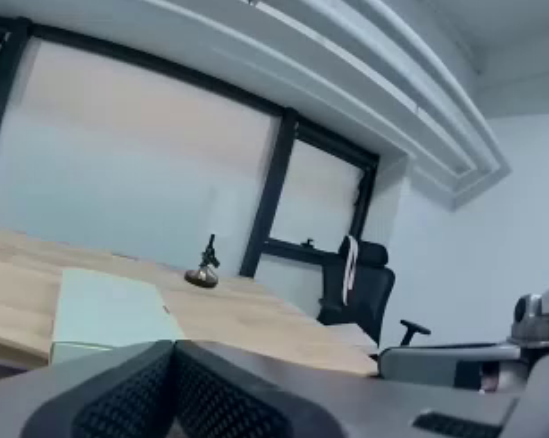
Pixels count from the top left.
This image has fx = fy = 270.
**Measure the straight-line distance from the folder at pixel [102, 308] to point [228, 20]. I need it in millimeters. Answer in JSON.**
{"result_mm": 1323}

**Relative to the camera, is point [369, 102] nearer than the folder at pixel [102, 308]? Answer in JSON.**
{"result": false}

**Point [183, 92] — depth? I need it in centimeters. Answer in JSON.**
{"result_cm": 135.2}

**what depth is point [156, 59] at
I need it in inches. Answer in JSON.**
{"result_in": 47.6}

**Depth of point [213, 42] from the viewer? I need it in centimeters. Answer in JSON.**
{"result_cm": 111.3}

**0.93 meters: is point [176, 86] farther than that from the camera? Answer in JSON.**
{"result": true}

